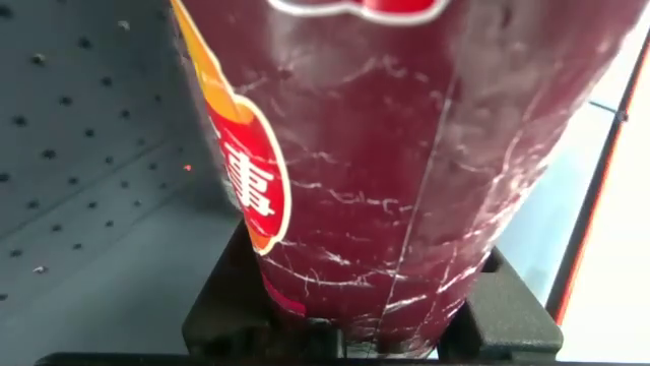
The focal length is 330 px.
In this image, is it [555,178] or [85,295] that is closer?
[85,295]

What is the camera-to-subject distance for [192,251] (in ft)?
0.849

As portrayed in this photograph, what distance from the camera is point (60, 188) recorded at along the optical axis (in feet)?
0.693

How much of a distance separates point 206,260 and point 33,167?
122mm

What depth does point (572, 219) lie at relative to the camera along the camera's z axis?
11.56 inches

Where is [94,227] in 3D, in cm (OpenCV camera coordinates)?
(-16.9, 3.0, 24.3)

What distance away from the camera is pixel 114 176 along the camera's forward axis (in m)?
0.237

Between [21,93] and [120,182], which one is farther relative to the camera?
[120,182]

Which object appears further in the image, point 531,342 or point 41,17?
point 41,17

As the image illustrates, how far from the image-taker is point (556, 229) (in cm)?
28.5

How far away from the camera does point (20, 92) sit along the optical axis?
17.2cm

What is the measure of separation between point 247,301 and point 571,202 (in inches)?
13.39

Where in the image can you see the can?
[406,183]

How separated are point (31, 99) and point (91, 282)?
13.2 cm

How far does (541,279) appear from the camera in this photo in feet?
0.831

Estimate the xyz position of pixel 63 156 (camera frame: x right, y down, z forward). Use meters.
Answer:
(-0.161, -0.019, 0.204)

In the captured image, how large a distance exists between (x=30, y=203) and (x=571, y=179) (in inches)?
17.52

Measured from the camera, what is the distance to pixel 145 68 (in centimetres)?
21.7
